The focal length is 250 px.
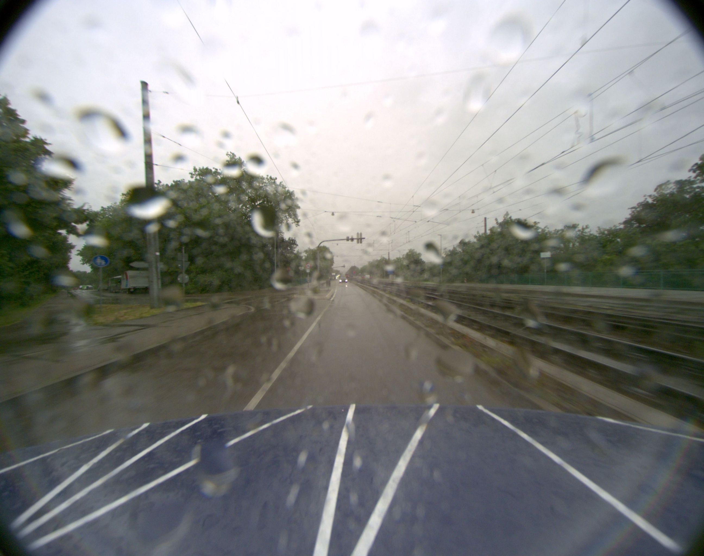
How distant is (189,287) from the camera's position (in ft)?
103

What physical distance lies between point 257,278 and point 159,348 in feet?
94.1

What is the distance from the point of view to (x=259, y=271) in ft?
110

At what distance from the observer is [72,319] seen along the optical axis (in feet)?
37.2

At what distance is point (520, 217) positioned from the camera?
107 feet

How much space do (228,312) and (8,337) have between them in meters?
6.44

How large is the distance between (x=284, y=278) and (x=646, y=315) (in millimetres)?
38911

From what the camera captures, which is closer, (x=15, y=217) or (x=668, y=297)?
(x=668, y=297)

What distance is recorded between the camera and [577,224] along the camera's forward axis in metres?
53.2

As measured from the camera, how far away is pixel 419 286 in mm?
28332

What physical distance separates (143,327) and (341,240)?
19.4 meters

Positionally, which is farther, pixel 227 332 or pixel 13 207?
pixel 13 207

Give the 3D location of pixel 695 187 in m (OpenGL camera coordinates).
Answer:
(35.90, 9.76, -25.94)

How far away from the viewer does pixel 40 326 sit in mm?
9819

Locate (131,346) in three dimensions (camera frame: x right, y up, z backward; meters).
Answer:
(-5.51, -1.64, -6.15)

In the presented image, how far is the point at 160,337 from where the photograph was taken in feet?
22.6

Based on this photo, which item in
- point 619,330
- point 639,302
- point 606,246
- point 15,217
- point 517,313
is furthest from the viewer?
point 606,246

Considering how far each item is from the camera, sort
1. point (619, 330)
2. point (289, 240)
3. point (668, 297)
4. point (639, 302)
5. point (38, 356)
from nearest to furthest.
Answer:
point (38, 356)
point (619, 330)
point (639, 302)
point (668, 297)
point (289, 240)

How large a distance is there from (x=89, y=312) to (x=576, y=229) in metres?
75.1

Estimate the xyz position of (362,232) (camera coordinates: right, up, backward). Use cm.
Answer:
(96, 519, -2669)

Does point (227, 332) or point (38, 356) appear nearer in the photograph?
point (38, 356)

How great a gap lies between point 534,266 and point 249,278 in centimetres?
3612

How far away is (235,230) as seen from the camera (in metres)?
30.4
